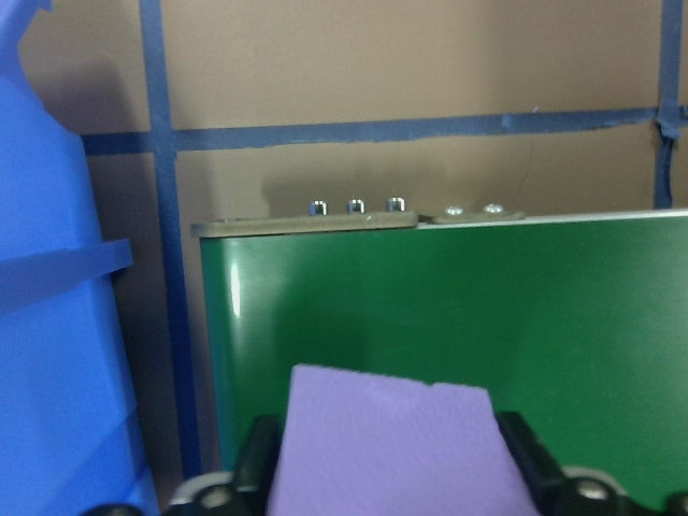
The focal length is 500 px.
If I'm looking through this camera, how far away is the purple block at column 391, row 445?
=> 0.126 metres, roughly.
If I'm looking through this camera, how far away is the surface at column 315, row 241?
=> 0.176 metres, roughly.
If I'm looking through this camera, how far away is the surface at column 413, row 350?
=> 0.182 metres, roughly.
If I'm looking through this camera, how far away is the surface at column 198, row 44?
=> 0.233 metres, roughly.
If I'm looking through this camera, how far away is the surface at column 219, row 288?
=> 0.179 metres, roughly.
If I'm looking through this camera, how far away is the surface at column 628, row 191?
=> 0.243 metres, roughly.
